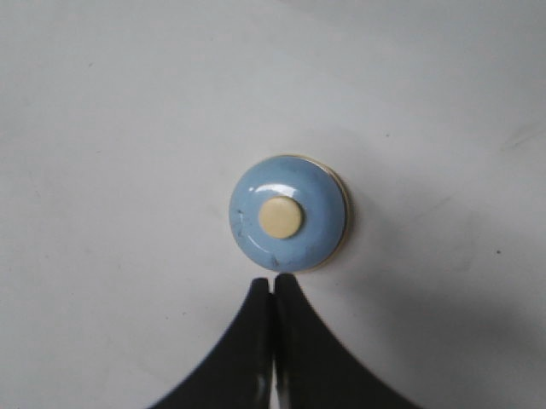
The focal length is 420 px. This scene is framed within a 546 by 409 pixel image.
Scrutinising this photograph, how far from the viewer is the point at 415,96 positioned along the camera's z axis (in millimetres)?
226

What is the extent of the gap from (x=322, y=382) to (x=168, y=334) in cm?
19.4

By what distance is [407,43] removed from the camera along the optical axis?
227 millimetres

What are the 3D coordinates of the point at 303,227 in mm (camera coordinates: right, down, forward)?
(16, 16, 197)

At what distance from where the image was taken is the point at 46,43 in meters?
0.258

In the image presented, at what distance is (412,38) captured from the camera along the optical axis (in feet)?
0.745

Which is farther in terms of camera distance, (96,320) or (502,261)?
(96,320)

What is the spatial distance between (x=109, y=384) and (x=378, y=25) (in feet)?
0.833

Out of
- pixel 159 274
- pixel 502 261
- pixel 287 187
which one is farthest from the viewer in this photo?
pixel 159 274

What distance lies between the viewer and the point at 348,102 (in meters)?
0.231

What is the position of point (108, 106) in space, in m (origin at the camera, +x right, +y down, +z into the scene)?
(-0.096, -0.053, 0.251)

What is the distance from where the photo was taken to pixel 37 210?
255mm

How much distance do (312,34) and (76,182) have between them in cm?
16.3

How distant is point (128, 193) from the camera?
248 mm

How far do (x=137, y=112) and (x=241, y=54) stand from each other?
7.0 cm

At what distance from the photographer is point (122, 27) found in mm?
251

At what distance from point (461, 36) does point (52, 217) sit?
0.253m

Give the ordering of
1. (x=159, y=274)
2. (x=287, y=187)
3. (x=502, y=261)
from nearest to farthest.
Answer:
(x=287, y=187) → (x=502, y=261) → (x=159, y=274)

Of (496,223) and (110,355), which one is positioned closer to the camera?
(496,223)

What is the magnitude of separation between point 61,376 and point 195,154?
15.3cm

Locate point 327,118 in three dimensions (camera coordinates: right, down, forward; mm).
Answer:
(31, -42, 232)

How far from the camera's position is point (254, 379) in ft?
0.224

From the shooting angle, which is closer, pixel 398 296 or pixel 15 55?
pixel 398 296
